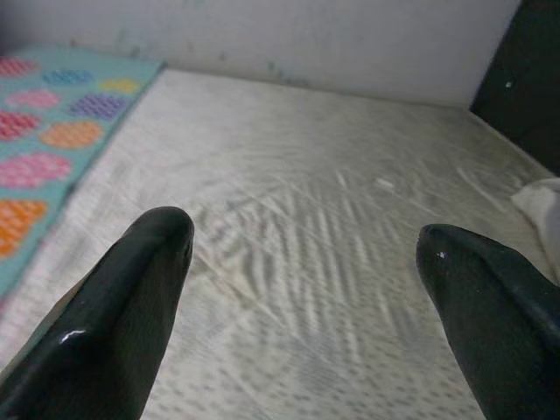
the spot at 240,236 z distance from camera:
603 millimeters
range delta the spot at 147,204 minus the spot at 268,359:
201 millimeters
distance from the spot at 529,161 to the spot at 147,204:
1108 millimeters
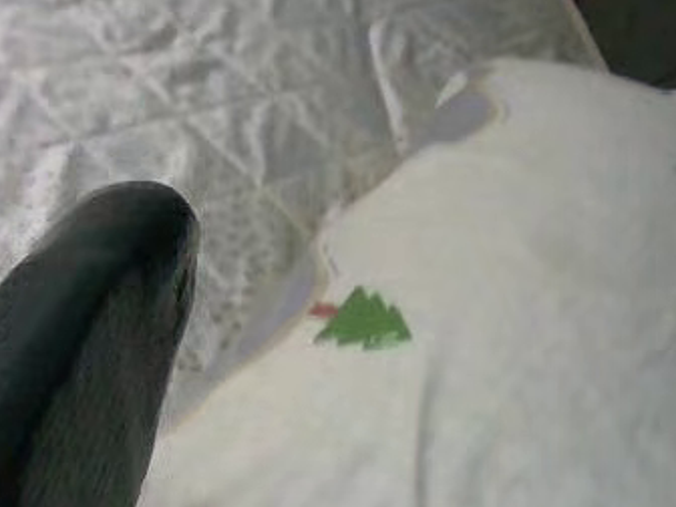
the spot at 479,208 z distance from camera:
445 millimeters
range delta the spot at 365,3 minus the spot at 407,399:
572 millimeters
distance from the spot at 479,208 to the spot at 465,284:
63 millimeters
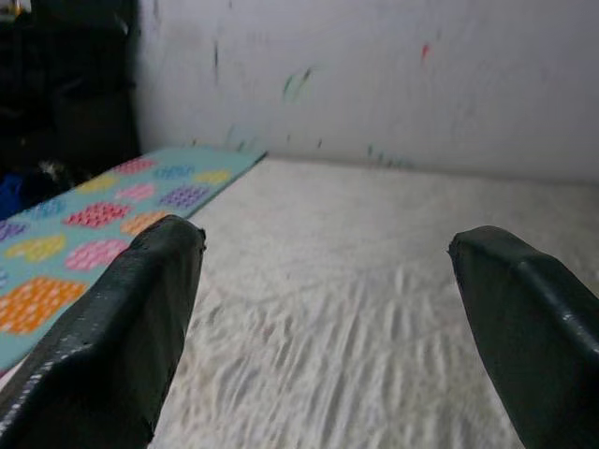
the spot at 558,207 z distance from camera:
998 millimeters
range delta the spot at 420,234 minus the spot at 145,251:
799 millimeters
distance from the spot at 420,234 to the spot at 145,251:
857 millimeters
